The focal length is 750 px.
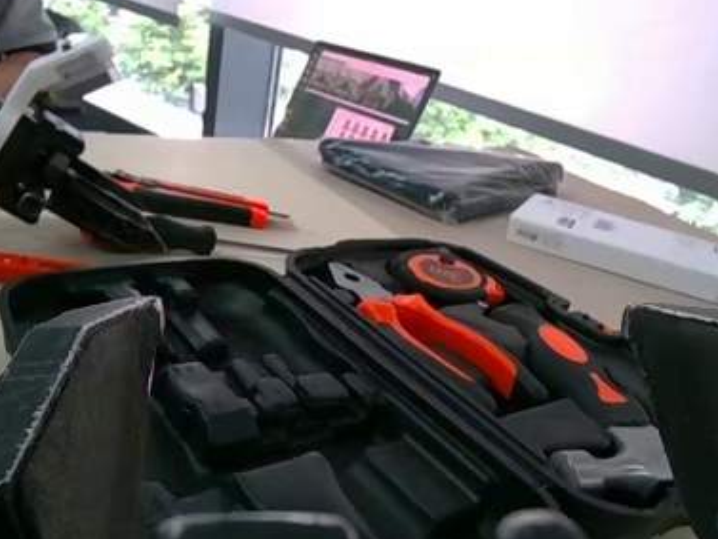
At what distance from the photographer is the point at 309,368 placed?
335 millimetres

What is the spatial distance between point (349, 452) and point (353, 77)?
3.017 ft

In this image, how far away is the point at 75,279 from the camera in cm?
35.4

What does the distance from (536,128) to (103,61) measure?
0.725 m

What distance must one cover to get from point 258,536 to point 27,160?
41.6 centimetres

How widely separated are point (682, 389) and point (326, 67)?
113.4 cm

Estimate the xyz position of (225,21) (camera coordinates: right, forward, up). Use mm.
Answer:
(-277, 1582, 515)

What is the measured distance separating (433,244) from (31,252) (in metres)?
0.246

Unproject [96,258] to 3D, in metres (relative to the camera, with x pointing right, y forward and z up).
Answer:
(-0.156, 0.445, 0.007)

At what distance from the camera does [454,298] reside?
0.427 meters

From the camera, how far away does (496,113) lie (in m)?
1.076

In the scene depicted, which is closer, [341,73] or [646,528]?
[646,528]

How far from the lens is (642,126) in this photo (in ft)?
3.121

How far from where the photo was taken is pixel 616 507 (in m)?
0.268

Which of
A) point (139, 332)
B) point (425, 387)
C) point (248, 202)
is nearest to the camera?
point (139, 332)

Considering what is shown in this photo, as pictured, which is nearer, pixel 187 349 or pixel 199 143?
pixel 187 349

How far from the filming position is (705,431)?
84mm

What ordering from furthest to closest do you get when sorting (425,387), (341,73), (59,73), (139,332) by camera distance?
(341,73) → (59,73) → (425,387) → (139,332)

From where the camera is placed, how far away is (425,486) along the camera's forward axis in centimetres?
27.2

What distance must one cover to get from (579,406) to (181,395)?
174 millimetres

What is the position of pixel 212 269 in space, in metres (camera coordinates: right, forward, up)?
(-0.078, 0.400, 0.000)

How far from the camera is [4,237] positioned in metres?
0.448

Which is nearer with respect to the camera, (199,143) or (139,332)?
(139,332)
